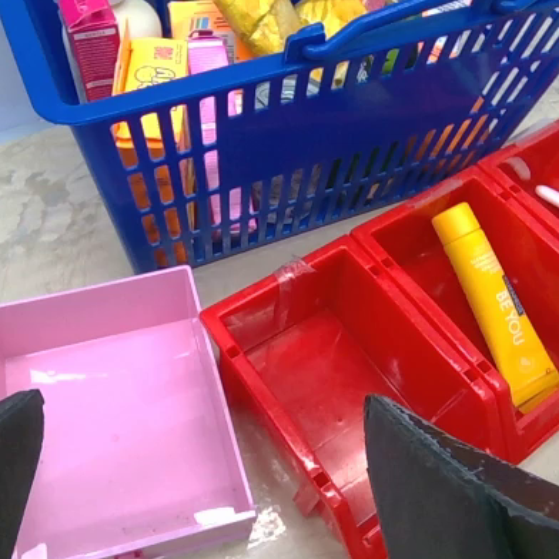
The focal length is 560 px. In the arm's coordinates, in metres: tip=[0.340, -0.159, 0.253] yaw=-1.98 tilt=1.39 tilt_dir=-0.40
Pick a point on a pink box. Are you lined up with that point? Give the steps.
Pink box: at (109, 439)
Spot straight below the gripper: (218, 530)
Offset right in the picture ≈ -0.078 m
Offset up in the picture ≈ 0.071 m
Picture right, in the arm's axes = (cos(yaw), sin(yaw)) = (cos(-1.98), sin(-1.98)) = (-0.398, -0.917)
Picture up, in the arm's axes = (-sin(yaw), cos(yaw)) = (0.917, -0.398)
Move = offset right * picture right + offset up * picture up = -0.078 * (-0.398, -0.917) + 0.071 * (0.917, -0.398) = (0.096, 0.043) m
Target = tip + move = (0.340, -0.159) + (0.096, 0.043) = (0.436, -0.116) m
Length of the move = sqrt(0.096^2 + 0.043^2) = 0.105 m
Lined up (within 0.02 m)? 0.105 >= 0.02, so no
